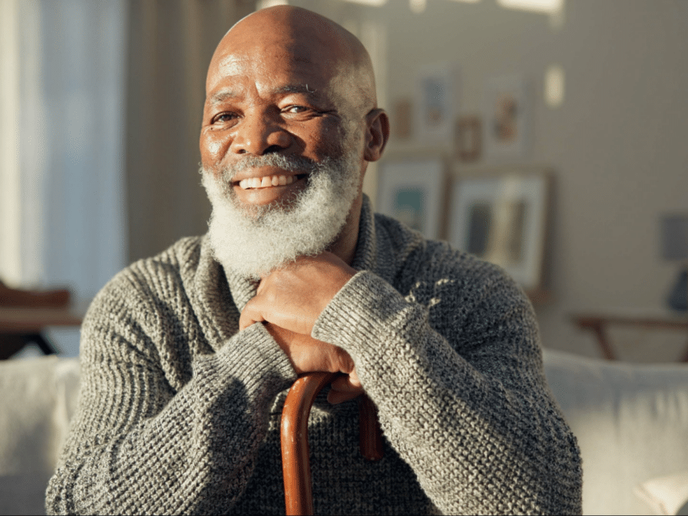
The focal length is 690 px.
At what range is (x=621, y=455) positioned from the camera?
4.57 ft

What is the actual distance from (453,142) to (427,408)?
142 inches

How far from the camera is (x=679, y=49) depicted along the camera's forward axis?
3.49 meters

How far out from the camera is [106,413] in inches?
36.4

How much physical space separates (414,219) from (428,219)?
3.7 inches

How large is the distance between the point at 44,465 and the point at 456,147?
3422 mm

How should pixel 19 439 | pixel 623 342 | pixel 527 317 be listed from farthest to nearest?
pixel 623 342 > pixel 19 439 > pixel 527 317

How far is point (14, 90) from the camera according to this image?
3680 millimetres

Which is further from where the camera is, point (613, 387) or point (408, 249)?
point (613, 387)

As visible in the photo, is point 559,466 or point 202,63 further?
point 202,63

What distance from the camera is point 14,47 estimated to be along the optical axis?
145 inches

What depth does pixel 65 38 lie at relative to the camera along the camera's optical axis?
3807 mm

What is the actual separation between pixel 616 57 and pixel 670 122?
0.46 meters

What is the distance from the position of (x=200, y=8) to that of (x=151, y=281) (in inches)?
135

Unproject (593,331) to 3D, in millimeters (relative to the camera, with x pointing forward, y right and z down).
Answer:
(3720, 1357, 399)

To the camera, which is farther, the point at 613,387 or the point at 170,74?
the point at 170,74

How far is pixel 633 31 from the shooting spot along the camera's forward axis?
3618mm

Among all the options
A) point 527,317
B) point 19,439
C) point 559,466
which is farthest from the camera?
point 19,439

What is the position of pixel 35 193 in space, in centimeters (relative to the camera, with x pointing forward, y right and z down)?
(375, -167, -35)

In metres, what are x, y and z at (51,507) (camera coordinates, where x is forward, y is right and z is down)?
(0.89, -0.38, 0.32)

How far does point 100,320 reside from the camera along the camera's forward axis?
102 cm

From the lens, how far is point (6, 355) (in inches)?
112

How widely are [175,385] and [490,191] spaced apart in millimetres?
3326
